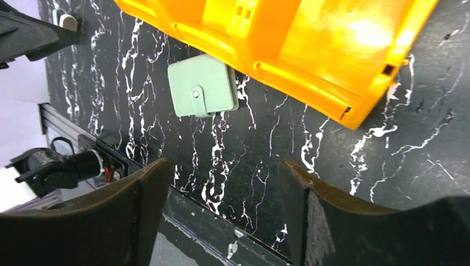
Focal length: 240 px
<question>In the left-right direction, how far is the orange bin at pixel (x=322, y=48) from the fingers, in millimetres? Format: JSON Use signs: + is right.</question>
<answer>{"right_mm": 96}</answer>
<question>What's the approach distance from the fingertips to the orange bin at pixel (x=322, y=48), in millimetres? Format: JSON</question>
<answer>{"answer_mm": 136}</answer>
